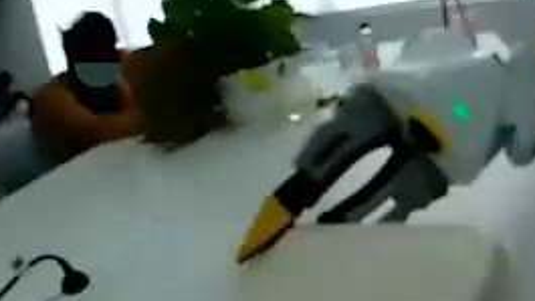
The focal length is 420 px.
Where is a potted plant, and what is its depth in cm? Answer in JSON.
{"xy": [225, 43], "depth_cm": 92.7}
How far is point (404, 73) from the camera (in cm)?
19.2
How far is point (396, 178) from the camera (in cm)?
24.4
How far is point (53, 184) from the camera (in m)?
0.911
